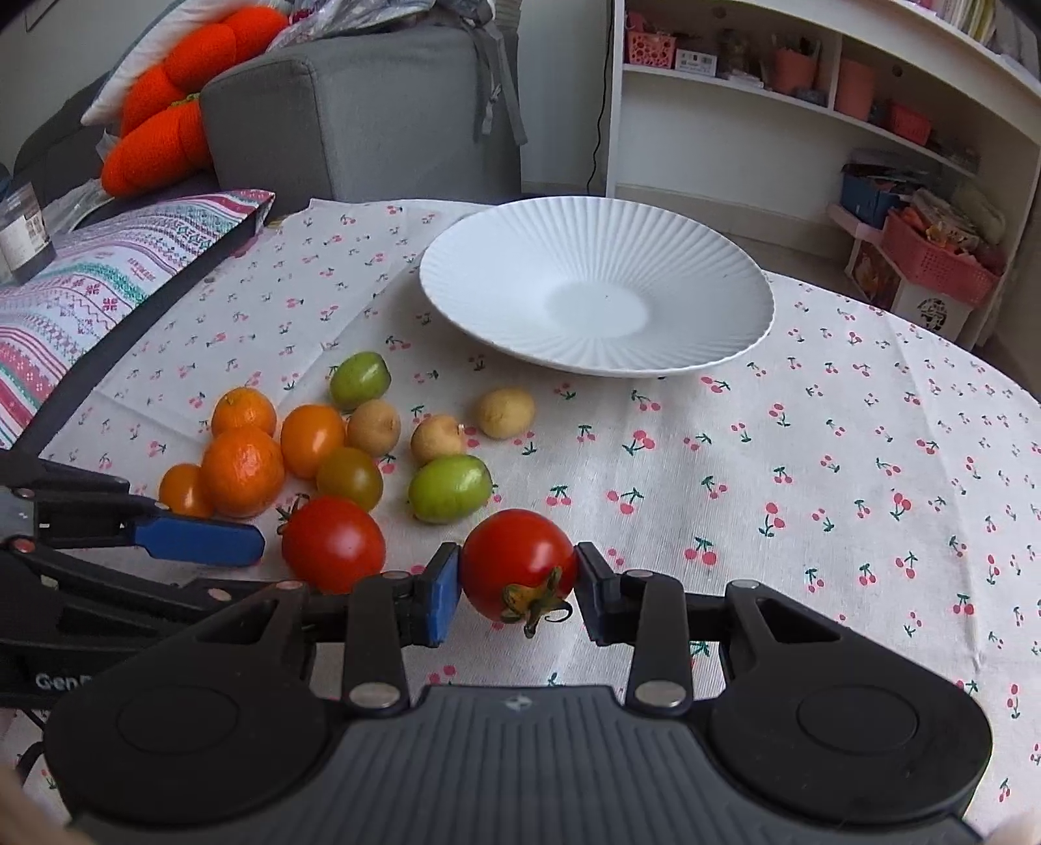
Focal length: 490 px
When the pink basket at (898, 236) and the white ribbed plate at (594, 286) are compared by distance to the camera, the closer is the white ribbed plate.
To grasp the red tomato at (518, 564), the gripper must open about 33 mm.
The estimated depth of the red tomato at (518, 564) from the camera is 129 mm.
